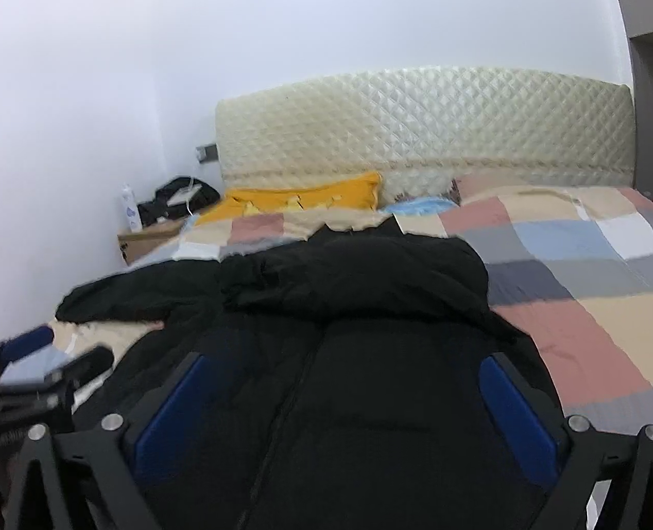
Taking depth into account, the spot at pixel (x=399, y=60) and the spot at pixel (x=469, y=167) are 48.6 cm apart.
Seen from the camera, of the spot at pixel (x=268, y=99) and the spot at pixel (x=595, y=270) the further one is the spot at pixel (x=268, y=99).
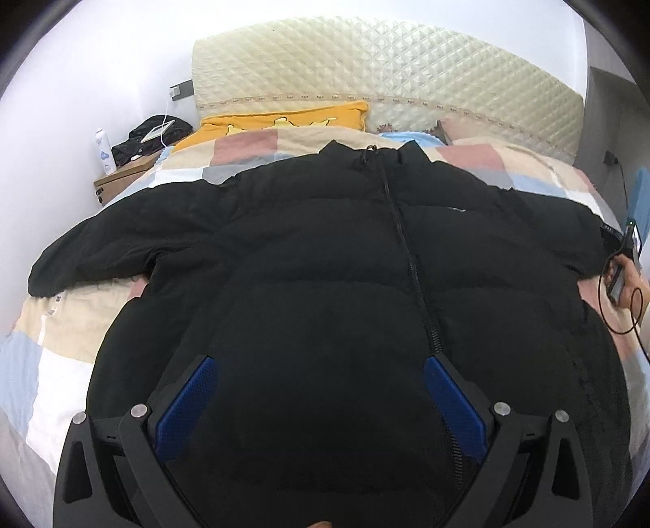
Taking depth into account, the spot at pixel (x=376, y=133) and the spot at pixel (x=297, y=425) are 95.1 cm apart.
Seen from the camera, of the spot at pixel (x=504, y=309) and the spot at pixel (x=361, y=374) the further one is the spot at pixel (x=504, y=309).
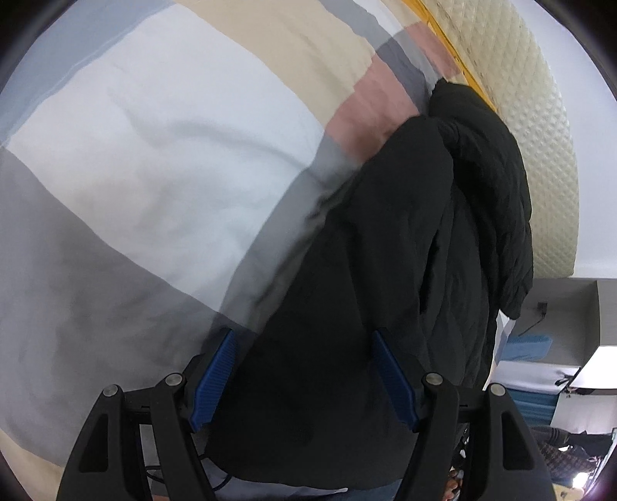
Taking depth into account, the spot at pixel (x=245, y=97) and the spot at pixel (x=333, y=191) are 9.1 cm apart.
Seen from the camera, of the spot at pixel (x=160, y=142) and the spot at pixel (x=333, y=191) the further one is the spot at pixel (x=333, y=191).
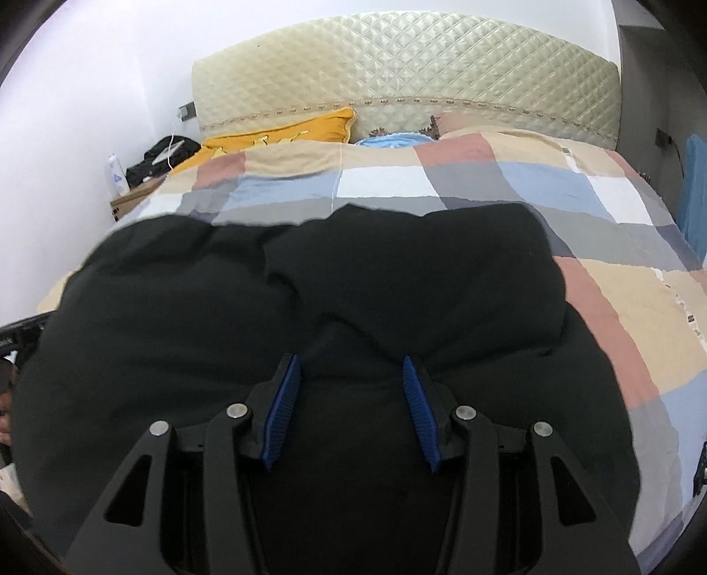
Taking depth into account, the spot at pixel (x=427, y=295) and the spot at pixel (x=202, y=169) are 80.3 cm apart.
Seen from the camera, of the spot at pixel (x=427, y=295) and the spot at pixel (x=402, y=425) the further one is the spot at pixel (x=427, y=295).
